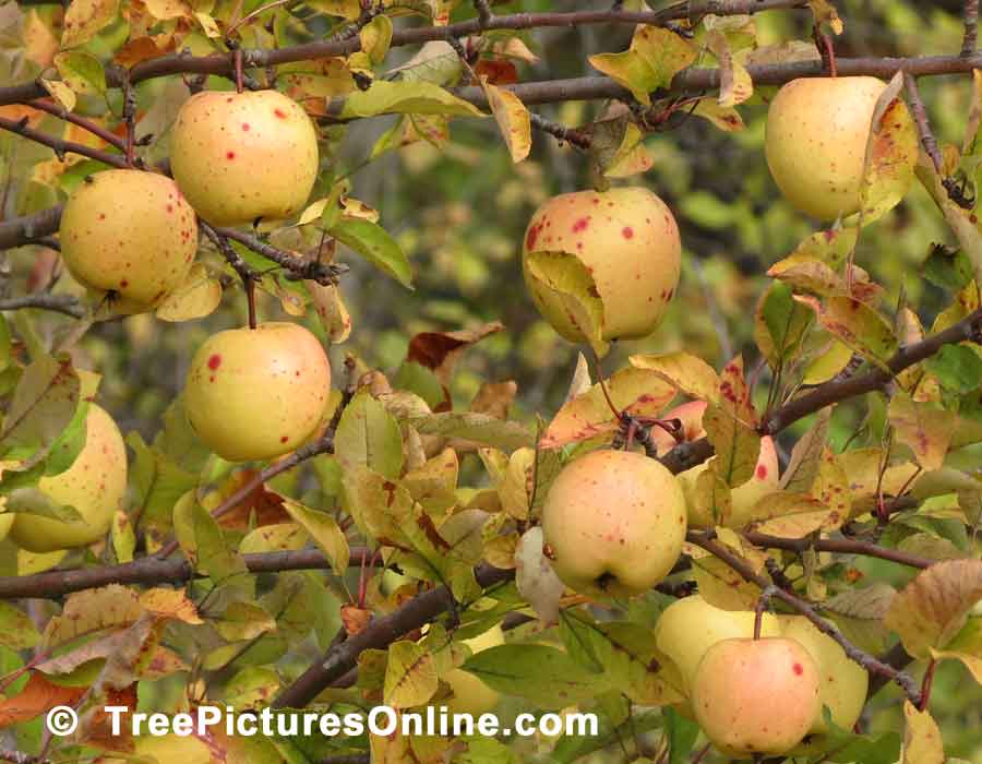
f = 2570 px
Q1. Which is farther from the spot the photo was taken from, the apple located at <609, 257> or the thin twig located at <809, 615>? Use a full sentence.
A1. Given the apple located at <609, 257> and the thin twig located at <809, 615>, the farther one from the lens is the apple.

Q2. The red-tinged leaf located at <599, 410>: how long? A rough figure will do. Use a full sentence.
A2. Taking its longest dimension, the red-tinged leaf located at <599, 410> measures about 61 mm.

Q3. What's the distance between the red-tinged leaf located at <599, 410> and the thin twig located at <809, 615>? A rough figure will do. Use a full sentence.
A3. Measured point to point, the red-tinged leaf located at <599, 410> and the thin twig located at <809, 615> are 134 mm apart.

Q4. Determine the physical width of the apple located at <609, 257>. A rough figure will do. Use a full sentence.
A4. The width across the apple located at <609, 257> works out to 81 mm.

